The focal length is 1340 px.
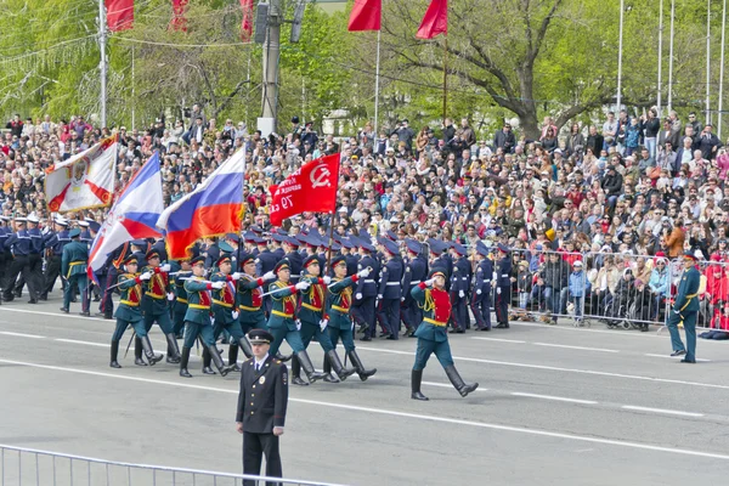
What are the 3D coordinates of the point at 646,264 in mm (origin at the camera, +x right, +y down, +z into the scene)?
(4604, 347, 21766)

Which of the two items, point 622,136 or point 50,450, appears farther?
point 622,136

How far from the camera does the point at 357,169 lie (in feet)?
94.2

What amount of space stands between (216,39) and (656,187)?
1053 inches

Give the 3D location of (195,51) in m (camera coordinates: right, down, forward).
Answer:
(-5.95, -6.72, 46.88)

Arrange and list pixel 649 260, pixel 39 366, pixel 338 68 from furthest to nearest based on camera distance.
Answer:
pixel 338 68
pixel 649 260
pixel 39 366

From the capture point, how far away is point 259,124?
33.0m

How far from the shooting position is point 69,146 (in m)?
35.8

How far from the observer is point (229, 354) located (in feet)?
56.9

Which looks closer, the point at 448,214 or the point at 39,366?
the point at 39,366

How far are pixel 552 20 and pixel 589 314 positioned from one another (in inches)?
889

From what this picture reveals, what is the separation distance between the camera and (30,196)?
104ft

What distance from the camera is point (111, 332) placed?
20844 millimetres

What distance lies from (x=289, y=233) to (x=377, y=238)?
4.88 ft

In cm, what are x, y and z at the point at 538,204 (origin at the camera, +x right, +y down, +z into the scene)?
(322, -71, 2467)

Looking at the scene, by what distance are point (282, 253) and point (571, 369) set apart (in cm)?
547

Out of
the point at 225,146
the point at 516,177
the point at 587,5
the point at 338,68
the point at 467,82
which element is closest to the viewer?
the point at 516,177

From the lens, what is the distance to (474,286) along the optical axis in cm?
2172

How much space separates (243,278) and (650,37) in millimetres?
31533

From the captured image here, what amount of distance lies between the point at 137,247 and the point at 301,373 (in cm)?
450

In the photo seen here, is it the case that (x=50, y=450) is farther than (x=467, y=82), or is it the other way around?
(x=467, y=82)

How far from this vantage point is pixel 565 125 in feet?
164

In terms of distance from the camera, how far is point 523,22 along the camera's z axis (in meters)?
40.9
